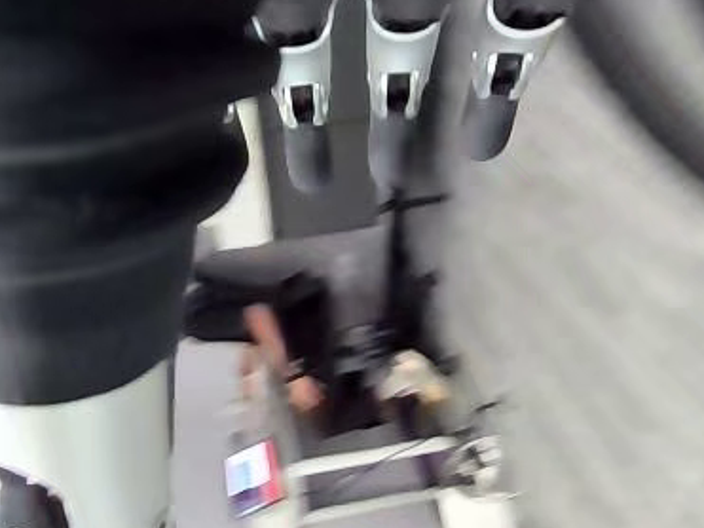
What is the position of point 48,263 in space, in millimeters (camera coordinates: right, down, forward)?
(-31, 0, 59)

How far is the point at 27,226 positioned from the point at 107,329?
0.016 m

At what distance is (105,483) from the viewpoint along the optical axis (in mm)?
79

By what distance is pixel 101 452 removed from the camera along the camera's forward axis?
0.076 meters

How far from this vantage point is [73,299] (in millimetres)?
63

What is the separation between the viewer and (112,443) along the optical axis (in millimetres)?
76

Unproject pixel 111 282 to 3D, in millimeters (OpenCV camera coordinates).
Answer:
(-27, 2, 64)

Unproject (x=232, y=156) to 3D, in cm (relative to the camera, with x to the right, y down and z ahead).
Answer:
(-1.4, -1.3, 7.0)

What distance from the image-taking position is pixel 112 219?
0.196ft

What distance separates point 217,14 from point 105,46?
12mm

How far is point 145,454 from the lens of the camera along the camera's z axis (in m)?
0.082

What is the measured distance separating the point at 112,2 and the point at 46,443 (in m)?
0.053

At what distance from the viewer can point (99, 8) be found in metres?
0.051

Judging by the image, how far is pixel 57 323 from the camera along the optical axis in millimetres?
64

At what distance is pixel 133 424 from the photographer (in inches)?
3.06
